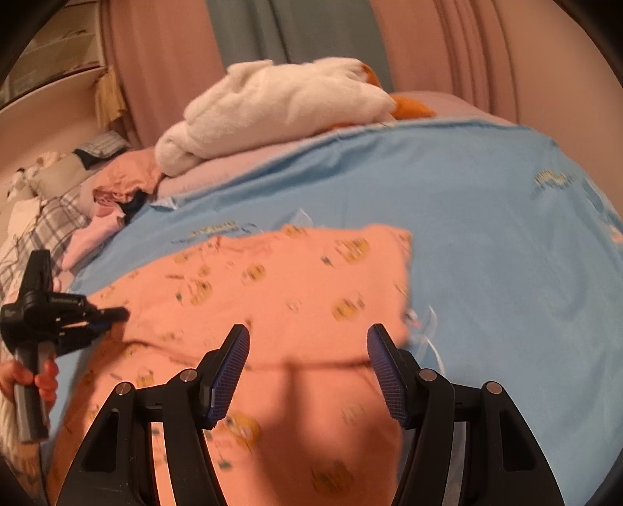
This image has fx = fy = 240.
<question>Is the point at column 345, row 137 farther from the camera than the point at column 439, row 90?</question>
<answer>No.</answer>
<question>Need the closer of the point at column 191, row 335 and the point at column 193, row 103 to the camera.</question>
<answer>The point at column 191, row 335.</answer>
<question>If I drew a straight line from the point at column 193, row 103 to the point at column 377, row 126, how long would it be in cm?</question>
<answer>41.0 cm.</answer>
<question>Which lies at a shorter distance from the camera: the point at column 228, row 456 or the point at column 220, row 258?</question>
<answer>The point at column 228, row 456.</answer>
